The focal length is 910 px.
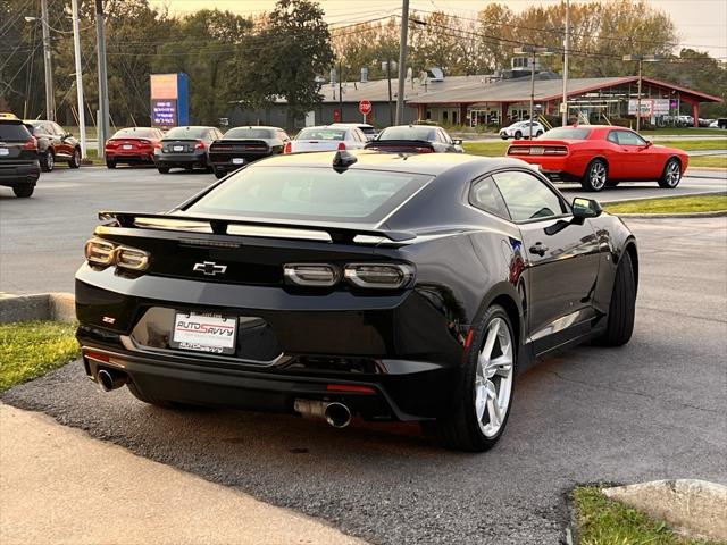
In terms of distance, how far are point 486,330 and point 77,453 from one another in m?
2.13

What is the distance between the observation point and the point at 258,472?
429cm

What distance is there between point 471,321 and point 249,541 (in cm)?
152

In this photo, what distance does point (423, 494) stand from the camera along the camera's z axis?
13.3 feet

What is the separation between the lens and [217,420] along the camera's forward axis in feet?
16.6

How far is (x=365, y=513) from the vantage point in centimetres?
382

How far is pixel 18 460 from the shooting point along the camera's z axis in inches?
175

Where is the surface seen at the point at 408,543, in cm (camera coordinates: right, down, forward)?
(17, 105, 354)

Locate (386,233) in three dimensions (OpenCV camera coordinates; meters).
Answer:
(0.11, -0.18, 4.16)

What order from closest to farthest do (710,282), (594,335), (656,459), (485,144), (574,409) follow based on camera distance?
(656,459), (574,409), (594,335), (710,282), (485,144)

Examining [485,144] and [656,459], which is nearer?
[656,459]

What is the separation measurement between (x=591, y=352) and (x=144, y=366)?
3773 mm

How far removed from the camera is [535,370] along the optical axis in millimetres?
6312

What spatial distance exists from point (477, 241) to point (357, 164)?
3.33ft

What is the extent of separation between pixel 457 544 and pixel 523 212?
2.57 metres

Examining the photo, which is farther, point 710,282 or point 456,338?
point 710,282

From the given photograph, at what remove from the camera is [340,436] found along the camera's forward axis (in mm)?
4828

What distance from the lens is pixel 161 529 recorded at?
12.0 ft

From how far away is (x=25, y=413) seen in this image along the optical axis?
17.0 ft

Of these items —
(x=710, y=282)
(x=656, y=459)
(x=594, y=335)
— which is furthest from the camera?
(x=710, y=282)

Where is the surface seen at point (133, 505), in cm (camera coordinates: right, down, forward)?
(-98, 100, 390)

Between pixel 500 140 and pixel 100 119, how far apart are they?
33.4 metres

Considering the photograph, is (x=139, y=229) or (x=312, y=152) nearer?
(x=139, y=229)
